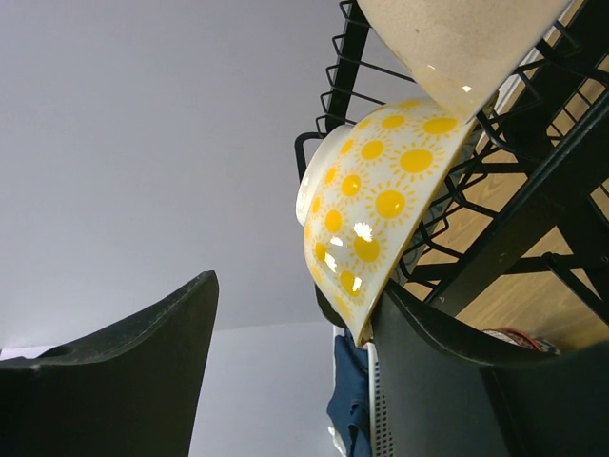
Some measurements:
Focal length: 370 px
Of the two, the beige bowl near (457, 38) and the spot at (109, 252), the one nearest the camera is the beige bowl near (457, 38).
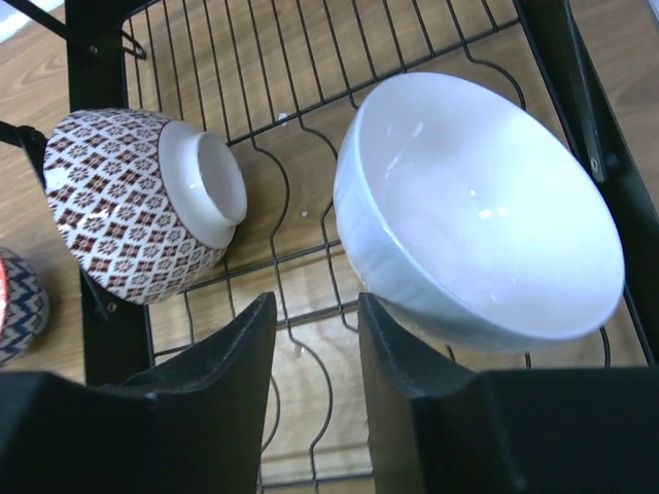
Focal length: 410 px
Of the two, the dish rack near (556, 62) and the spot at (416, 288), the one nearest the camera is the spot at (416, 288).
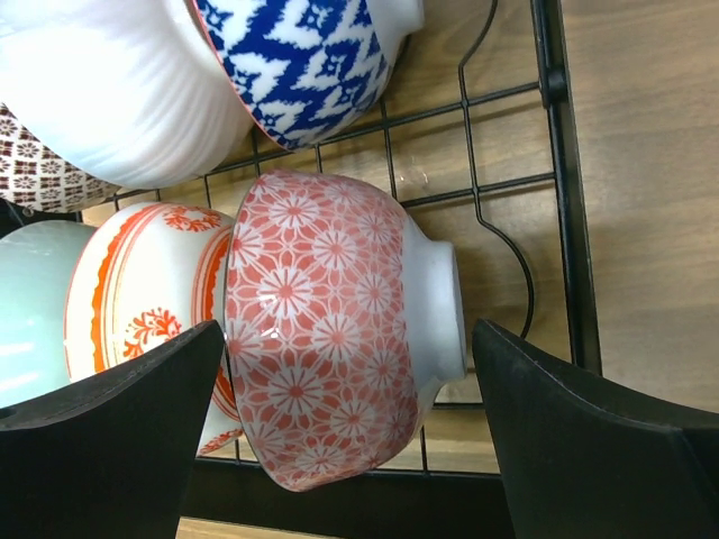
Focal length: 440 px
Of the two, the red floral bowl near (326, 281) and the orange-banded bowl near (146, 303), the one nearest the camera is the red floral bowl.
